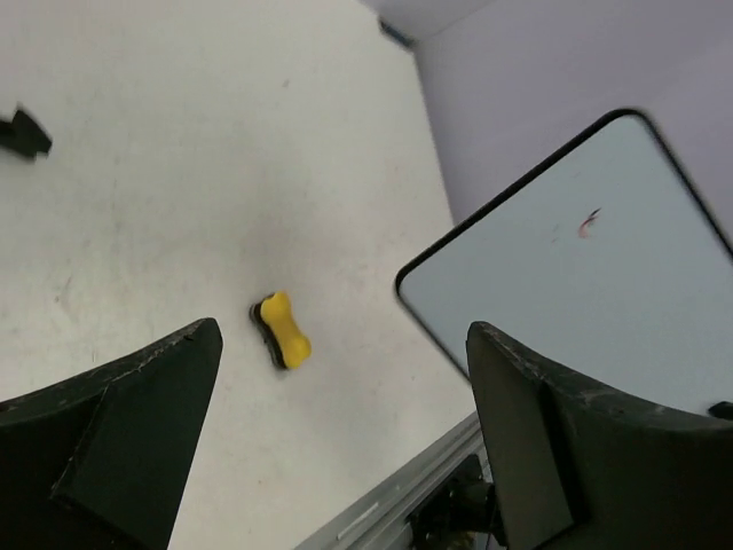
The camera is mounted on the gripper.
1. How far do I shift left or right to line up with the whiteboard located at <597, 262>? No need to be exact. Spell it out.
right: eighteen centimetres
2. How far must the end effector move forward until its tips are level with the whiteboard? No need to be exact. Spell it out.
fourteen centimetres
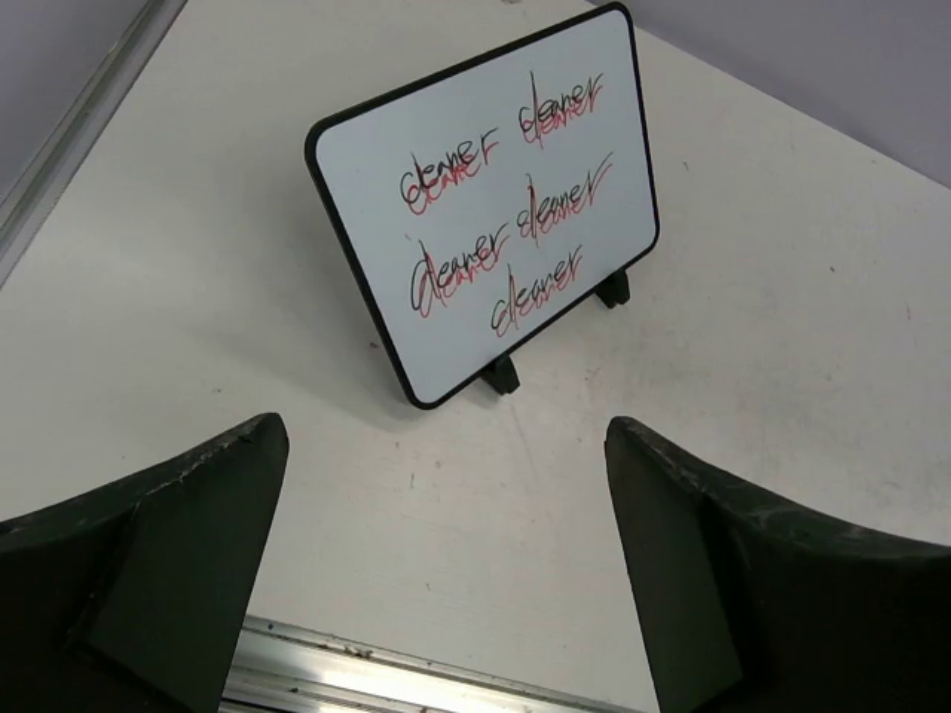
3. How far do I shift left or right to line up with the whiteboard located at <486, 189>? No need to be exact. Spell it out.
right: two centimetres
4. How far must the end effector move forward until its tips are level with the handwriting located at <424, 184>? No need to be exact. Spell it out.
twenty-five centimetres
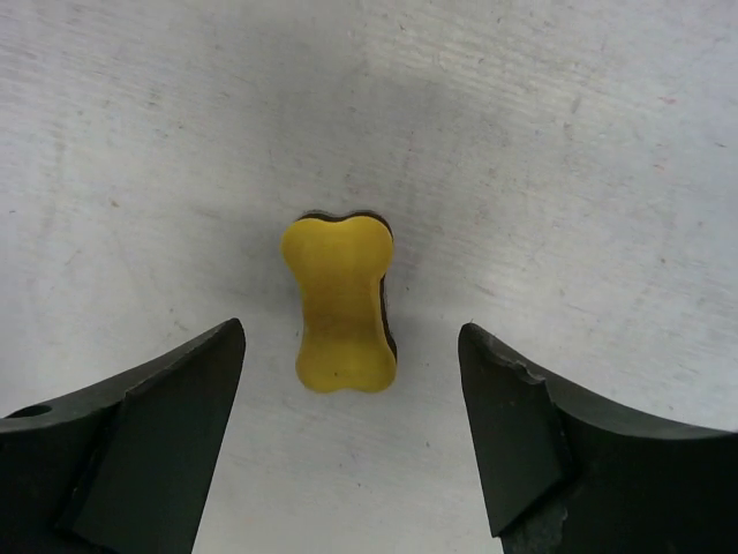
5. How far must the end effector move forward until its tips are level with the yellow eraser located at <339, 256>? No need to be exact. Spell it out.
three centimetres
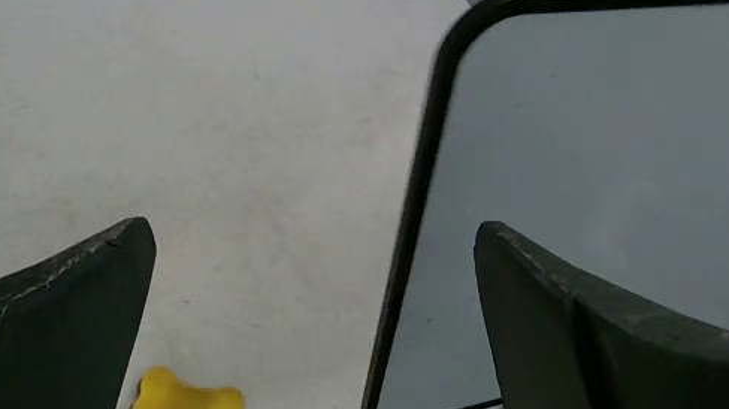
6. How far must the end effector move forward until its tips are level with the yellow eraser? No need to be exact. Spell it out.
three centimetres
